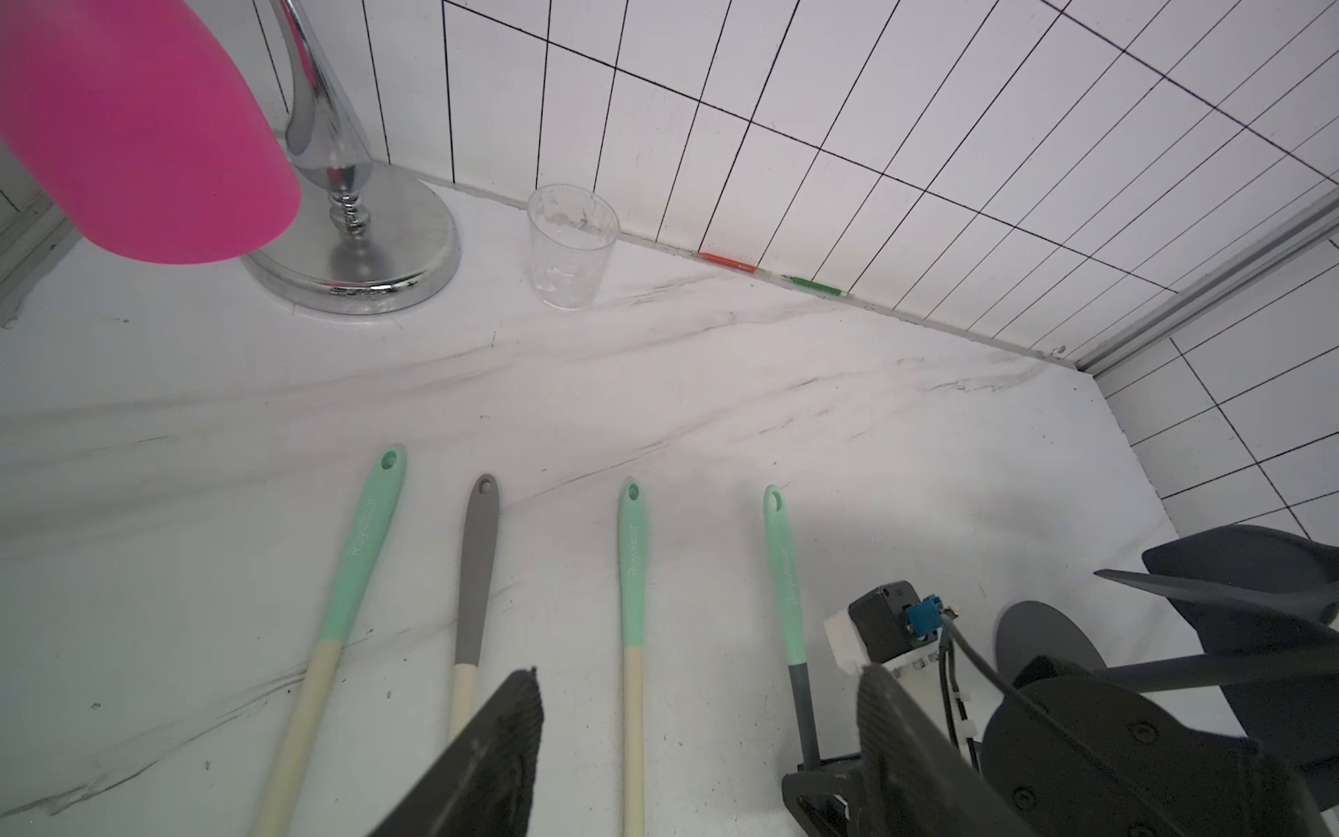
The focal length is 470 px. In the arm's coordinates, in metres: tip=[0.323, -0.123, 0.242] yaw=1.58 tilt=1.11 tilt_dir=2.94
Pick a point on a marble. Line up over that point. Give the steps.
Marble: pixel (202, 411)
Spot straight below the gripper: (545, 734)
Gap right in the picture ≈ -0.230 m
Gap up in the picture ≈ 0.154 m
Picture right, in the arm's axes = (cos(yaw), sin(yaw)) = (cos(1.58), sin(1.58)) = (-0.009, 1.000)
Picture up, in the arm's axes = (-sin(yaw), cos(yaw)) = (-1.000, -0.009)
Move = gap right × picture right + gap up × picture up = -0.230 × (-0.009, 1.000) + 0.154 × (-1.000, -0.009) = (-0.152, -0.231) m
Goal = tip + move = (0.323, -0.123) + (-0.152, -0.231) = (0.171, -0.354) m
Length of the move = √((-0.152)² + (-0.231)²) = 0.277 m
Lined up already (within 0.02 m)? 0.277 ≥ 0.02, so no
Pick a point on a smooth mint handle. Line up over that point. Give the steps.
Smooth mint handle: pixel (383, 483)
Spot straight below the gripper: (545, 734)
Gap right in the picture ≈ -0.122 m
Gap up in the picture ≈ 0.124 m
Picture right, in the arm's axes = (cos(yaw), sin(yaw)) = (cos(1.58), sin(1.58)) = (-0.009, 1.000)
Picture up, in the arm's axes = (-sin(yaw), cos(yaw)) = (-1.000, -0.009)
Move = gap right × picture right + gap up × picture up = -0.122 × (-0.009, 1.000) + 0.124 × (-1.000, -0.009) = (-0.123, -0.123) m
Goal = tip + move = (0.323, -0.123) + (-0.123, -0.123) = (0.200, -0.246) m
Length of the move = √((-0.123)² + (-0.123)²) = 0.174 m
Lined up already (within 0.02 m)? 0.174 ≥ 0.02, so no
